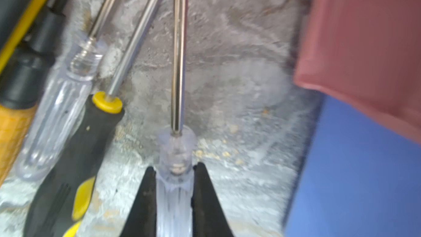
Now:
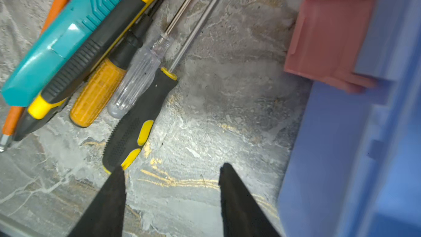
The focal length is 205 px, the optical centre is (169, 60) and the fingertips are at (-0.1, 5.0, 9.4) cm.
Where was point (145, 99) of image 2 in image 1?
[73, 152]
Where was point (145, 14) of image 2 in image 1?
[48, 7]
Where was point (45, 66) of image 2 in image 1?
out of view
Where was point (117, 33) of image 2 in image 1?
out of view
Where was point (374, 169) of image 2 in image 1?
out of view
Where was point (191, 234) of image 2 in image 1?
out of view
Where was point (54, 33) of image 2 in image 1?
out of view
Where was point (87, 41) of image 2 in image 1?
out of view
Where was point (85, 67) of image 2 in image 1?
out of view
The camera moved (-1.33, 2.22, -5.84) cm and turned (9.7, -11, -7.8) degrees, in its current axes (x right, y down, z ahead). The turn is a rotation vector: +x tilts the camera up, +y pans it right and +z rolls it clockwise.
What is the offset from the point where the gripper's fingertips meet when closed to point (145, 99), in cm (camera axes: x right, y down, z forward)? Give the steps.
Match in image 1: (73, 152)
Lens distortion: small
Corrected for the turn = (73, 152) rotated by (-9.7, 11, 7.8) degrees = (98, 176)
Disparity in y = 176 − 99 = 77 px
Pixels from centre = 176 − 60 = 116 px
Depth = (focal length × move down − pixels from centre × move ahead) ÷ disparity = (205 × 2.22 − 116 × (-5.84)) ÷ 77 = (455.1 − (-677.44)) ÷ 77 = 1132.54 ÷ 77 = 14.7 cm
Right of the camera ≈ -1.7 cm
Down from the camera ≈ 2.6 cm
From the fingertips = (right, down, depth) − fingertips = (-1.7, 2.6, 14.7) − (-0.1, 5.0, 9.4) = (-1.6, -2.4, 5.3) cm
Between the fingers? no
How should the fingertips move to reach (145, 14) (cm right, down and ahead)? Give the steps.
Match in image 1: (48, 7)
Lens distortion: small
Corrected for the turn = (48, 7) rotated by (-9.7, 11, 7.8) degrees = (104, 34)
Disparity in x = 104 − 145 = -41 px
Pixels from centre = 104 − 169 = -65 px
Depth = (focal length × move right − pixels from centre × move ahead) ÷ disparity = (205 × (-1.33) − (-65) × (-5.84)) ÷ (-41) = (-272.65 − 379.6) ÷ (-41) = -652.25 ÷ (-41) = 15.9 cm
Right of the camera ≈ -1.8 cm
Down from the camera ≈ -3.3 cm
From the fingertips = (right, down, depth) − fingertips = (-1.8, -3.3, 15.9) − (-0.1, 5.0, 9.4) = (-1.7, -8.3, 6.5) cm
Between the fingers? no
